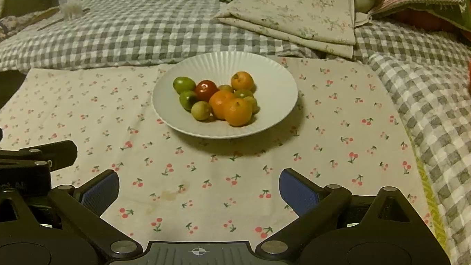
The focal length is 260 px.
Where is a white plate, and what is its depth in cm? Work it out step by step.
Position in the image: (277, 93)
Endpoints: (152, 97), (297, 93)
Size in pixels = sqrt((297 - 152)^2 + (97 - 93)^2) = 145 px
True size ≈ 21.1 cm
Distance from the camera = focal length * true size / size in pixels = 260 * 21.1 / 145 = 37.8 cm
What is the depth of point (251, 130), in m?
0.311
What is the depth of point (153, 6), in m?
0.677
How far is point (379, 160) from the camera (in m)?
0.266
